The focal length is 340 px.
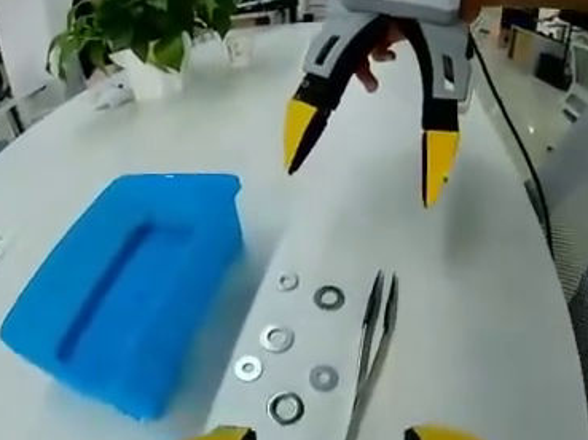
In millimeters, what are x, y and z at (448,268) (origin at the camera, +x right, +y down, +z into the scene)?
(109, 32, 218)

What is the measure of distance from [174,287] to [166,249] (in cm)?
9.8

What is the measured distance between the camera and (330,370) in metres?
0.169

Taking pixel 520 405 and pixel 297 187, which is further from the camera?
pixel 297 187

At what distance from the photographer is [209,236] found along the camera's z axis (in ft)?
0.667

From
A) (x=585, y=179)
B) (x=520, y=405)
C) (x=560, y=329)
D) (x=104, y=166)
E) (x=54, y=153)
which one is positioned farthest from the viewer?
(x=54, y=153)

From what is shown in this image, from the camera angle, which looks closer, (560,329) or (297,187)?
(560,329)

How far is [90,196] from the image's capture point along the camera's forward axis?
1.160ft

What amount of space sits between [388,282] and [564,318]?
0.135 meters

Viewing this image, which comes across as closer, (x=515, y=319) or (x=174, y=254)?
(x=515, y=319)

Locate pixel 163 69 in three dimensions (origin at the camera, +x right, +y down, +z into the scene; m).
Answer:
(-0.245, -0.288, 0.553)

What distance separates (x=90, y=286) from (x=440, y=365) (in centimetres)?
25.4

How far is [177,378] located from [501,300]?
0.214 meters

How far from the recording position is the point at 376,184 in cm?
30.5

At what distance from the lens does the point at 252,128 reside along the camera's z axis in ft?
1.412

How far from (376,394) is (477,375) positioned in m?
0.060

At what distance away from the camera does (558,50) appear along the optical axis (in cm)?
311.4

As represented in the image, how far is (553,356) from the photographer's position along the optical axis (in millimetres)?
152

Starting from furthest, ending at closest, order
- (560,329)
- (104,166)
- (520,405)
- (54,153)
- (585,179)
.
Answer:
(54,153) → (104,166) → (585,179) → (560,329) → (520,405)

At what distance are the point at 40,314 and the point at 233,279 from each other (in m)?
0.146

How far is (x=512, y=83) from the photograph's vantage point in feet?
10.489

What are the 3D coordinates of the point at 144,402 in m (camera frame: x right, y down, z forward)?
(-0.079, 0.087, 0.140)

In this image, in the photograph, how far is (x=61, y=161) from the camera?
0.472 m
